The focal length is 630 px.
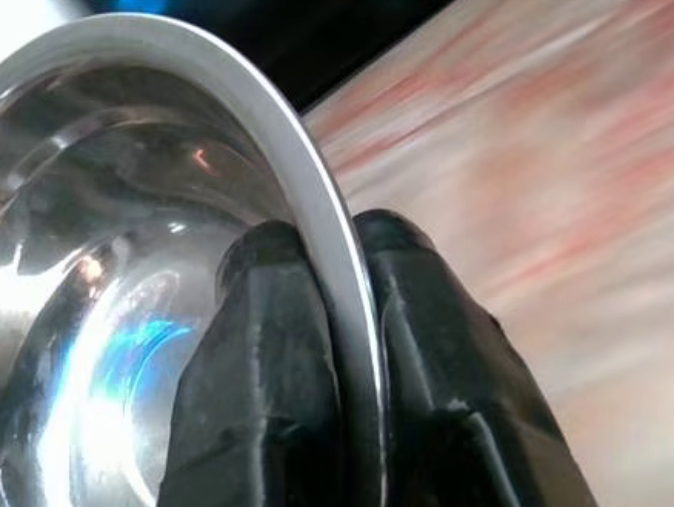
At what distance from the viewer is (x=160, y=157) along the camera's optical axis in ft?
0.418

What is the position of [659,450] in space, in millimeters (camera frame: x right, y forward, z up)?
(97, 192, -59)

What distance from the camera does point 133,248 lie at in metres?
0.142

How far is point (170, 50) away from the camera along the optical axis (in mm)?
95

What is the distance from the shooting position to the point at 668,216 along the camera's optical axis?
10.86 inches

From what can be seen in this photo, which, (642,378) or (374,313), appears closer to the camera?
(374,313)

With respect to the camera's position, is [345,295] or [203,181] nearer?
[345,295]

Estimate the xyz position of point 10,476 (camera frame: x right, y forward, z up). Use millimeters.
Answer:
(-78, 141, -53)

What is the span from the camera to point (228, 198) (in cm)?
12.5

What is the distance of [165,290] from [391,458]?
8.8 cm

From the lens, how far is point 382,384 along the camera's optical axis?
0.066 metres

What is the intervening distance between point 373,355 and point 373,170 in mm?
486

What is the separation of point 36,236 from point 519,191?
287mm

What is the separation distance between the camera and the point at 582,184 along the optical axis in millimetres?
334

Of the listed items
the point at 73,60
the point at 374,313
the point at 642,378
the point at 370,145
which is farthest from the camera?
the point at 370,145

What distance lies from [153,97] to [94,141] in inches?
0.98

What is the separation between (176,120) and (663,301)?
0.657 ft

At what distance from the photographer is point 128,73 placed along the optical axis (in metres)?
0.107

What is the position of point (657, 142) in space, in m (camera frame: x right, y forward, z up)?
(0.160, 0.324, 0.056)

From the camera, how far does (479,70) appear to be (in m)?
0.584

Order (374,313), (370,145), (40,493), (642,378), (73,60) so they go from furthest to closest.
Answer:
(370,145), (642,378), (40,493), (73,60), (374,313)

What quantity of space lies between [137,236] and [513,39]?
0.542 m

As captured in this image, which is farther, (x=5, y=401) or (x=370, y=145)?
(x=370, y=145)
